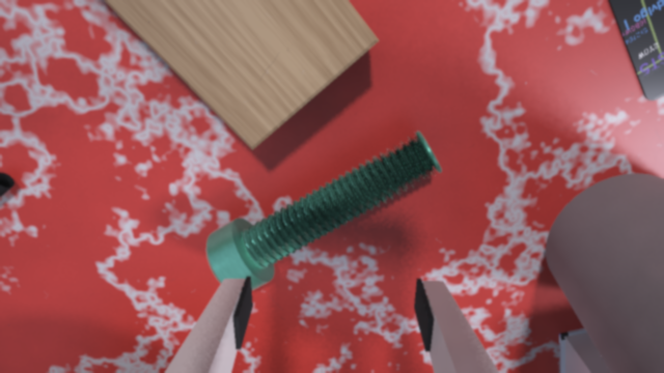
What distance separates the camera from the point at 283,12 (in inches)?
4.25

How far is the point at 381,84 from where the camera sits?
143mm

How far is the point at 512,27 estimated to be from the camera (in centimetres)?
13.7

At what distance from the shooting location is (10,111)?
0.466 feet

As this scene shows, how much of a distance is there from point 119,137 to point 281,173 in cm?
5.5

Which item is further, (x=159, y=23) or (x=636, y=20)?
(x=636, y=20)

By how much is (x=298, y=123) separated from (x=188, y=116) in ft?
0.120

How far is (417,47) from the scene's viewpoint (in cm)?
13.8

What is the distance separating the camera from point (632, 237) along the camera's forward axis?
13.0 centimetres

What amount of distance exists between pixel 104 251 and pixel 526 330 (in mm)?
176

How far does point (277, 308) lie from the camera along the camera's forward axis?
179 mm

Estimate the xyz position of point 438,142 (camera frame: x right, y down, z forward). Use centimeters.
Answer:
(3.7, -1.5, 15.2)

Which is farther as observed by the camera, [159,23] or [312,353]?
[312,353]

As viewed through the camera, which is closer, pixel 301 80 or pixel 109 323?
pixel 301 80

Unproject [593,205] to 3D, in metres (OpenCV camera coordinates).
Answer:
(0.091, 0.007, 0.152)

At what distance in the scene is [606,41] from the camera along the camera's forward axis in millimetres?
140

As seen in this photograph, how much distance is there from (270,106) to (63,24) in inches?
2.81
